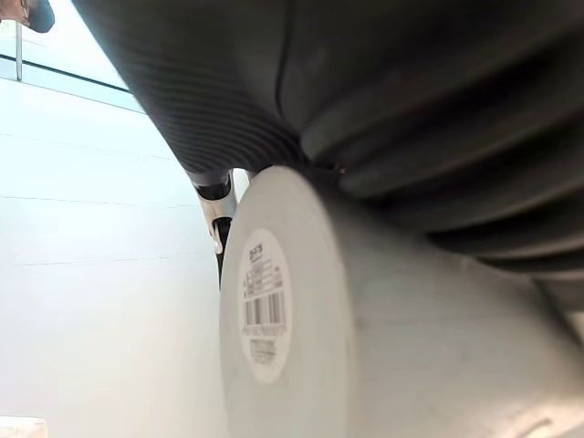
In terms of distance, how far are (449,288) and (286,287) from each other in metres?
0.039

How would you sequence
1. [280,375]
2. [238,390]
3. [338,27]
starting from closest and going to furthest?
[338,27] → [280,375] → [238,390]

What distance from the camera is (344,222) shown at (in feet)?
0.202

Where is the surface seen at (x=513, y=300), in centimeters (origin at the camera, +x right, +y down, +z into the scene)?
(5.2, 1.8, 6.7)

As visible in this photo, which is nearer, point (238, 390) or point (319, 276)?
point (319, 276)

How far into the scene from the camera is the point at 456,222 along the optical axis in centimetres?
6.1

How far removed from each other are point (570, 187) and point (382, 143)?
0.113 feet

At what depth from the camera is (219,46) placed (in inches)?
2.35

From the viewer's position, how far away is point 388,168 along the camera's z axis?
0.061m

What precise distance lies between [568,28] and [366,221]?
0.146 feet

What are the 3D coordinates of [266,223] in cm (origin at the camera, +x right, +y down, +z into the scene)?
(-0.9, -0.1, 8.1)

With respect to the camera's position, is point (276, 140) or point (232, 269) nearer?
point (276, 140)

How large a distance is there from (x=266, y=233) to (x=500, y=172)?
0.057 meters

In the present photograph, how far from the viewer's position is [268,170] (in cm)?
8.1

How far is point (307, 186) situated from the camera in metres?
0.066

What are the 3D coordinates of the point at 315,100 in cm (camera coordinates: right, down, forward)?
(0.4, -2.8, 6.4)

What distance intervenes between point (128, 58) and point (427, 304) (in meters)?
0.089

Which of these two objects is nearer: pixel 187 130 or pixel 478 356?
pixel 478 356

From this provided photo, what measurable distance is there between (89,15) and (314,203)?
61 mm

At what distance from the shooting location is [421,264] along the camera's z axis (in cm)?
6.3

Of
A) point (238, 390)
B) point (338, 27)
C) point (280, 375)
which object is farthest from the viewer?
point (238, 390)

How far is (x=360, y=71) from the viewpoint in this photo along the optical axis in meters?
0.056

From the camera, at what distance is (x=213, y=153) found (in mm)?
92
